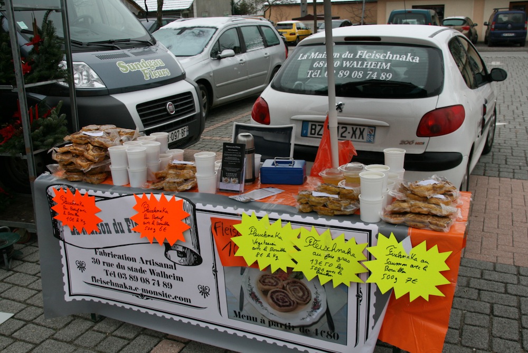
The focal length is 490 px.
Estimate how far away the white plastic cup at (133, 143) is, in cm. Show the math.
Opposite edges: (123, 144), (141, 142)
True size ≈ 11.0 cm
Size in pixels = √((141 − 123)² + (144 − 142)²) = 18 px
Distance from the camera = focal length × true size / size in pixels = 490 × 11.0 / 18 = 299.4 cm
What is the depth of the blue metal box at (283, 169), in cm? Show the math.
Opposite edges: (260, 170), (305, 171)
True size ≈ 25.9 cm
Size in pixels = √((305 − 260)² + (171 − 170)²) = 45 px
Distance from the camera = focal length × true size / size in pixels = 490 × 25.9 / 45 = 282.0 cm
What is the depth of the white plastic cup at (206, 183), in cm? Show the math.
Opposite edges: (196, 183), (216, 183)
True size ≈ 10.8 cm
Size in pixels = 216 − 196 = 20 px
Distance from the camera = focal length × true size / size in pixels = 490 × 10.8 / 20 = 264.6 cm
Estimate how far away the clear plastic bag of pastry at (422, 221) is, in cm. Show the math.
Opposite edges: (382, 218), (451, 224)
True size ≈ 30.6 cm
Size in pixels = √((451 − 382)² + (224 − 218)²) = 69 px
Distance from the camera = focal length × true size / size in pixels = 490 × 30.6 / 69 = 217.3 cm
